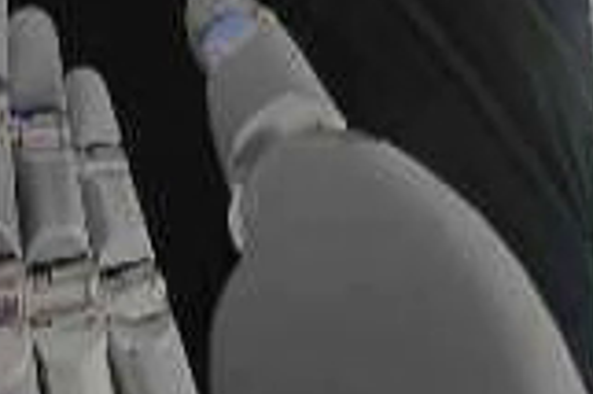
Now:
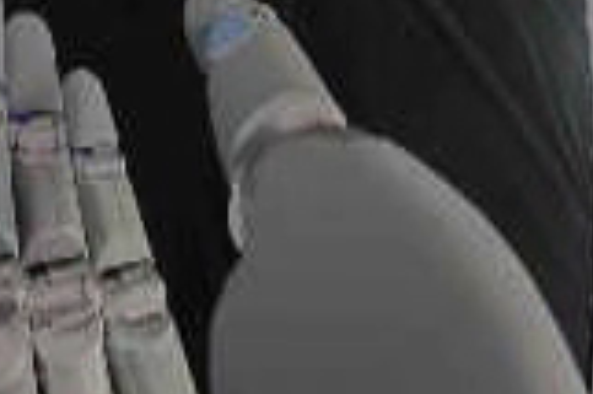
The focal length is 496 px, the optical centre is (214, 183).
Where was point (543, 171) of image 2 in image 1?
[549, 206]
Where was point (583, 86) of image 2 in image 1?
[590, 120]
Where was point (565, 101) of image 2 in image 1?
[572, 135]
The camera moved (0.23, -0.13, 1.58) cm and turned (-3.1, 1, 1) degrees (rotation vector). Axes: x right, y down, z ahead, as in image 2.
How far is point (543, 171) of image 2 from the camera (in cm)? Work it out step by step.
Match in image 1: (549, 206)
Lens distortion: too large to triangulate
Depth ≈ 108.4 cm
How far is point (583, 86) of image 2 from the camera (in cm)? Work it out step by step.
Match in image 1: (590, 120)
Lens distortion: too large to triangulate
Depth ≈ 135.2 cm
